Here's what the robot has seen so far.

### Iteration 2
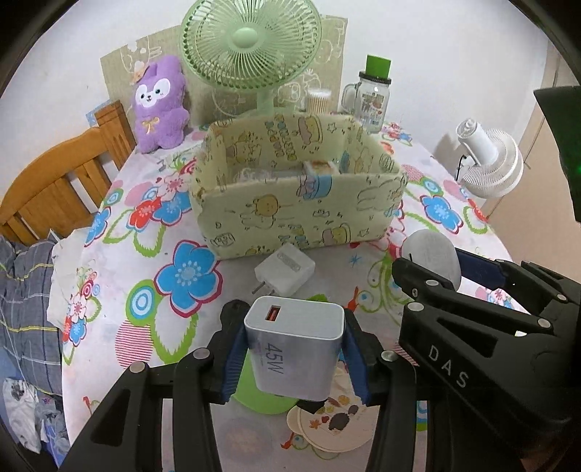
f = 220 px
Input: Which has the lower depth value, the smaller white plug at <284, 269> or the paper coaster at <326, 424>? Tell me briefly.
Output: Pretty sure it's the paper coaster.
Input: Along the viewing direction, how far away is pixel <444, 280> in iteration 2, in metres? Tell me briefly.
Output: About 0.098 meters from the camera.
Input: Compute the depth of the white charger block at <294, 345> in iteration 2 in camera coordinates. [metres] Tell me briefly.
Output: I'd estimate 0.095 meters.

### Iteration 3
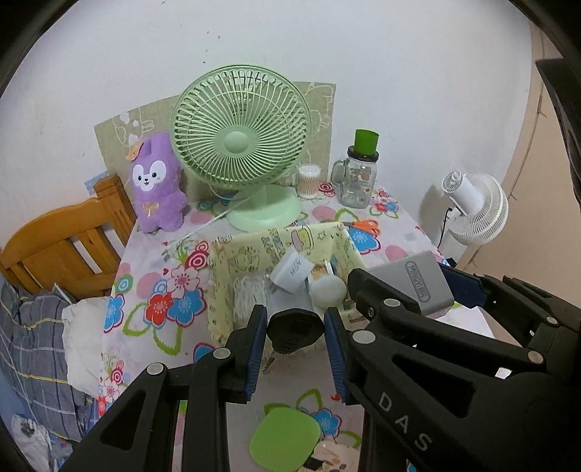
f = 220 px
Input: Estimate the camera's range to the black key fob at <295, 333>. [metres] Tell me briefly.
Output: Roughly 0.115 meters.
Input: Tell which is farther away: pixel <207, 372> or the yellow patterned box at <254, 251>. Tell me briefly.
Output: The yellow patterned box at <254, 251>, I'd say.
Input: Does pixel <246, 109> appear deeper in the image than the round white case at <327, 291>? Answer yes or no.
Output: no
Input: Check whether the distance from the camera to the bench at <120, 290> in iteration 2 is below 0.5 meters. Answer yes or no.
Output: yes
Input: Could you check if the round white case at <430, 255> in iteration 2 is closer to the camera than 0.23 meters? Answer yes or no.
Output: yes
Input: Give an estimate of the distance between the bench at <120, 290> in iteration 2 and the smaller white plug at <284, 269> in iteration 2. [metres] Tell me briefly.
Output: Looks like 0.211 meters.
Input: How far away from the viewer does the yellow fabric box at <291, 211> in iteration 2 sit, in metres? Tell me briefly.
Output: Somewhere near 0.190 meters.
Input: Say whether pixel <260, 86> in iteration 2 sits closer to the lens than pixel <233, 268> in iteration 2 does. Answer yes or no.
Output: no
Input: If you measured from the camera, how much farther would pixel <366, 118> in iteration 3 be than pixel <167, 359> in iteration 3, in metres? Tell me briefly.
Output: Roughly 0.234 meters farther from the camera.
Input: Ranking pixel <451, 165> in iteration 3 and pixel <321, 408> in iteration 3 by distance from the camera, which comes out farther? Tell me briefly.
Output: The more distant is pixel <451, 165> in iteration 3.
